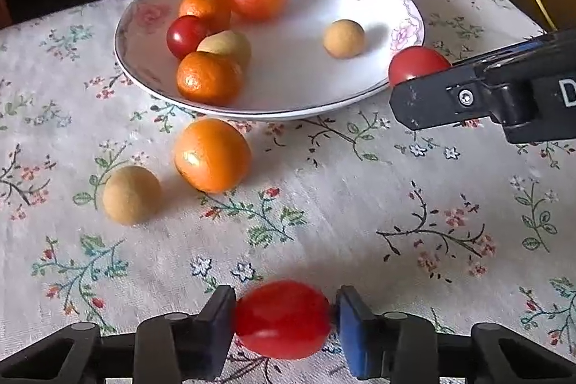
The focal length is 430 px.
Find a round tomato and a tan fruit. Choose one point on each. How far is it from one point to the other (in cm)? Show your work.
Round tomato: at (416, 64), depth ≈ 15.2 cm
Tan fruit: at (131, 194), depth ≈ 17.3 cm
Difference across the image ≈ 12.4 cm
Depth difference = 17.3 − 15.2 = 2.1 cm
Total distance = √(difference across the image² + depth difference²) = √(12.4² + 2.1²) = 12.6 cm
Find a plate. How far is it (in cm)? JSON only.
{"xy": [404, 9], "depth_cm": 24.2}
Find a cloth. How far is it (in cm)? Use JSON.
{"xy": [434, 208], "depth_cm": 19.5}
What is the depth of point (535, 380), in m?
0.066
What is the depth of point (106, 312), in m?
0.160
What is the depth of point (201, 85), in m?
0.194
